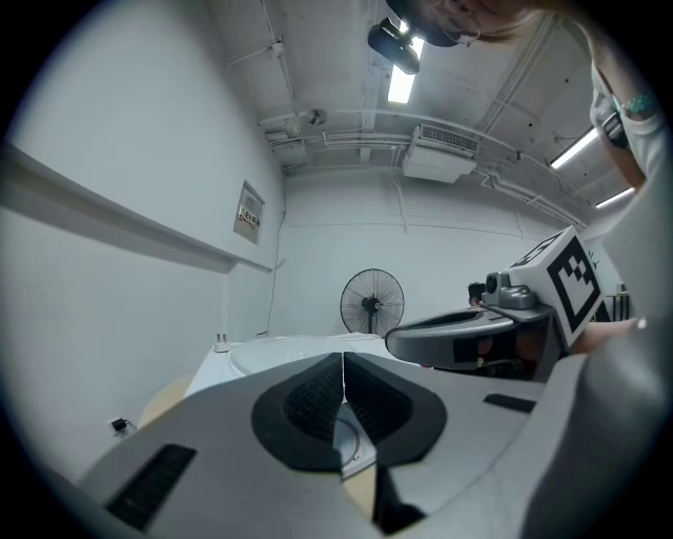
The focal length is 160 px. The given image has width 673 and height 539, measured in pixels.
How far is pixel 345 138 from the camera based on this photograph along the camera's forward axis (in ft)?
5.569

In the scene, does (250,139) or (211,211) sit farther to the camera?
(250,139)

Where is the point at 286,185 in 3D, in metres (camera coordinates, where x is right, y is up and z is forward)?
(-0.840, 1.317, 2.215)

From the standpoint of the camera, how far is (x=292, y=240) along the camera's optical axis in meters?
2.073

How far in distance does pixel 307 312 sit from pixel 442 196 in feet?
8.558

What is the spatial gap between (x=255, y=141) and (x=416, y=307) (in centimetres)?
272.1

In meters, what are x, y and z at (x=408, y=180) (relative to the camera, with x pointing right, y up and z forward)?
(1.046, 1.391, 2.144)

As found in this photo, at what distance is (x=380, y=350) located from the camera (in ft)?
1.173

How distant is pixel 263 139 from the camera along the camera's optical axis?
4.782ft

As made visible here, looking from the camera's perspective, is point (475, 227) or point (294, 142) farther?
point (475, 227)

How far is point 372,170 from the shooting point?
218.1 cm

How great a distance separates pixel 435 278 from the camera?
192.1 cm

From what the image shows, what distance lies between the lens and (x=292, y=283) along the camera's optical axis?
1955mm

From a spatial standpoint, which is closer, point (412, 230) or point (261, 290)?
point (261, 290)

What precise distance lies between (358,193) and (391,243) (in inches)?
34.82

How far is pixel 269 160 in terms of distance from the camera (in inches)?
66.43

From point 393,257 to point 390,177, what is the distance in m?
1.272

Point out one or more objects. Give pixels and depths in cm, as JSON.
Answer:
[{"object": "plate", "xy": [276, 353], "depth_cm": 30.9}]
